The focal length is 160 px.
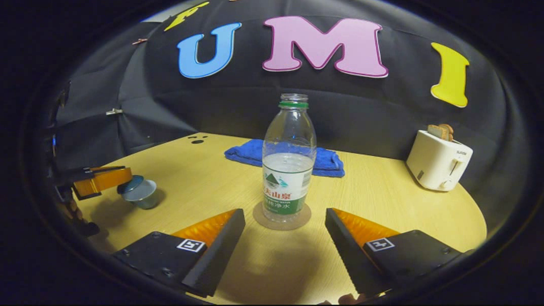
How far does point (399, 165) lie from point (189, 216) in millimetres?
623

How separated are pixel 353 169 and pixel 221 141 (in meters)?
0.485

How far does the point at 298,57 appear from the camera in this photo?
37.9 centimetres

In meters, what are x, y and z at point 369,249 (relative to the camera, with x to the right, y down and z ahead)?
(0.056, 0.064, 0.057)

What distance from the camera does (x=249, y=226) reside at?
20.2 cm

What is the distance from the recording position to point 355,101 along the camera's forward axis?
1.327ft

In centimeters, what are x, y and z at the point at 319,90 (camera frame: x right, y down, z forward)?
(14.4, -22.7, 42.9)

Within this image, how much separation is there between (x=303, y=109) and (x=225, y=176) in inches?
10.14

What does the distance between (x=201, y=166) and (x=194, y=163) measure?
0.031 m

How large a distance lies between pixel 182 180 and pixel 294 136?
29.9 centimetres

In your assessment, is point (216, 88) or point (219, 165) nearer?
point (219, 165)

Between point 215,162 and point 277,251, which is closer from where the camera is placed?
point 277,251

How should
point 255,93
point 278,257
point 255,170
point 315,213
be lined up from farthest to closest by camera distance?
point 255,93 → point 255,170 → point 315,213 → point 278,257

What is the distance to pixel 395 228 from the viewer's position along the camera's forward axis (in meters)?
0.158

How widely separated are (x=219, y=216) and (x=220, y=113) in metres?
0.572

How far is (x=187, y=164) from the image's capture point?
1.291 ft

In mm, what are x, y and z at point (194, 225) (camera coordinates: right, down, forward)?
(-66, 66, 101)

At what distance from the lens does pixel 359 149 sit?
0.498 m

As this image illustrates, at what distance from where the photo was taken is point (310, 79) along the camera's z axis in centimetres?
41.6

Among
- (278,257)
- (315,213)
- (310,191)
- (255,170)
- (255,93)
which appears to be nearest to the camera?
(278,257)

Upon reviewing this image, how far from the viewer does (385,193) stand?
26.3 centimetres

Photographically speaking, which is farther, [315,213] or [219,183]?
[219,183]

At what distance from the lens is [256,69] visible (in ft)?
1.471
